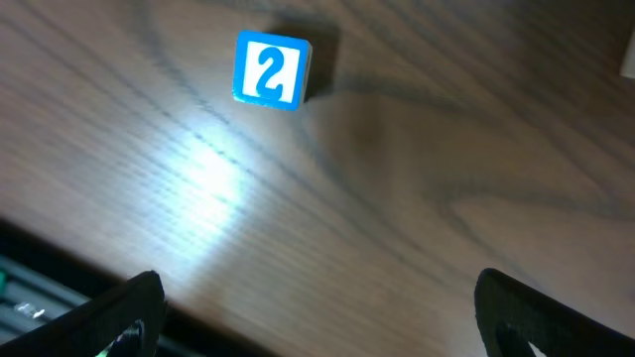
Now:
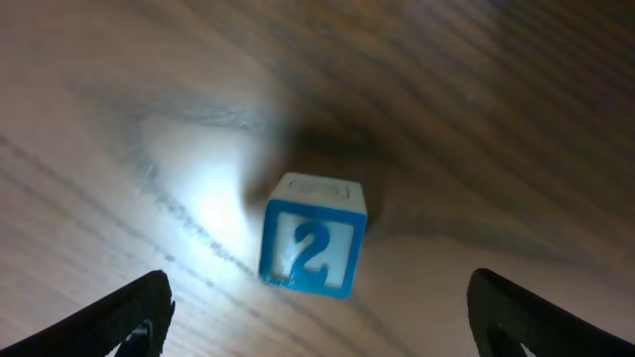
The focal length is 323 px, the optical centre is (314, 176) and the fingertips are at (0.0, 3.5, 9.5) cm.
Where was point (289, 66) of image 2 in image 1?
out of view
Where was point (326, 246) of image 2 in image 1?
[281, 68]
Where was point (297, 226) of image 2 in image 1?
[260, 51]
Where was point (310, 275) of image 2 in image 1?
[269, 93]
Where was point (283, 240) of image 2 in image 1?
[250, 64]
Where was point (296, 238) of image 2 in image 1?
[259, 62]
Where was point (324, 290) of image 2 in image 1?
[279, 104]
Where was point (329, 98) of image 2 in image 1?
out of view
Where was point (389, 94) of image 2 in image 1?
out of view
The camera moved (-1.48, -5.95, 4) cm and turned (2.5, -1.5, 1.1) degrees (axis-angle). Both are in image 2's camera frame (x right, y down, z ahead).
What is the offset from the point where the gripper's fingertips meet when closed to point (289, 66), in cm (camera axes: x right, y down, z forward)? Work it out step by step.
In image 1: out of view, so can't triangulate
Depth by eye ≈ 11.3 cm
Right of the camera = (x - centre x) · depth / focal length = (289 - 314) · 11.3 / 323 = -0.9 cm
Down from the camera = (y - centre y) · depth / focal length = (66 - 176) · 11.3 / 323 = -3.8 cm
Offset = (right, down, depth) - fingertips = (-0.9, -3.8, 11.3) - (0.0, 3.5, 9.5) = (-0.9, -7.3, 1.8) cm
Between the fingers? no
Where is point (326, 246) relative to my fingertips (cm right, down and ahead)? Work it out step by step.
In image 1: (281, 68)
Lens distortion: small
Without the rotation = (281, 68) rotated by (-2.5, 1.5, -1.1) degrees = (288, 84)
Shift in y = 84 - 246 = -162 px
Pixels from centre = 84 - 176 = -92 px
Depth = (focal length · move down - pixels from centre · move ahead) / shift = (323 · (-5.95) - (-92) · 4) / (-162) = (-1921.85 - (-368)) / (-162) = -1553.85 / (-162) = 9.6 cm
Right of the camera = (x - centre x) · depth / focal length = (326 - 314) · 9.6 / 323 = 0.4 cm
Down from the camera = (y - centre y) · depth / focal length = (246 - 176) · 9.6 / 323 = 2.1 cm
Offset = (right, down, depth) - fingertips = (0.4, 2.1, 9.6) - (0.0, 3.5, 9.5) = (0.4, -1.4, 0.1) cm
Between the fingers? maybe
